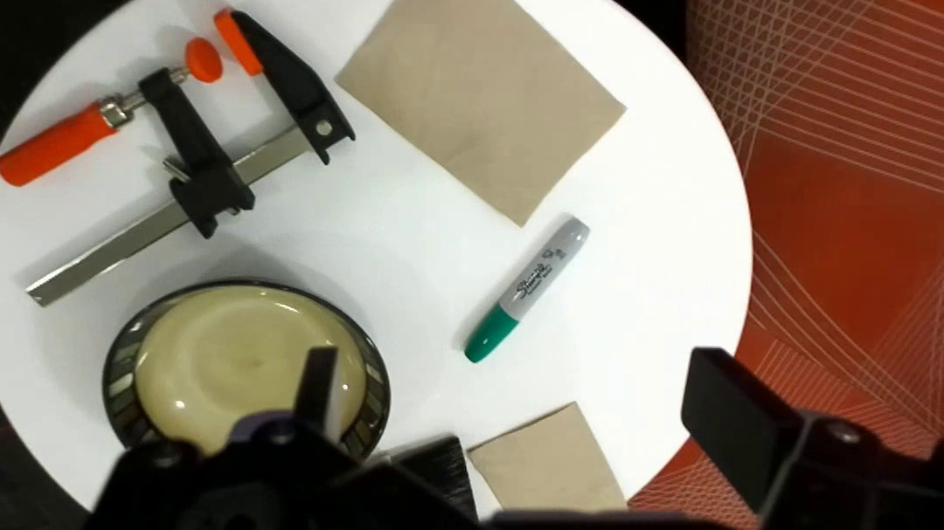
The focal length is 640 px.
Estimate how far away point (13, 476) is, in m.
1.544
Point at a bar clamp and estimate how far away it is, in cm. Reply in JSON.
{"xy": [211, 187], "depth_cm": 41.8}
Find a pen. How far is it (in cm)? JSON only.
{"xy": [527, 287], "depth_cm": 47.8}
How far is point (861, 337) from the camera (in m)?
0.855
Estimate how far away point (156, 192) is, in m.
0.436
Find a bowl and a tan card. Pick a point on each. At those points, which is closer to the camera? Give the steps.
Bowl: at (235, 347), depth: about 48.8 cm
Tan card: at (480, 96), depth: about 42.0 cm
Compare the depths: 42.0 < 48.8
Closer to the camera: tan card
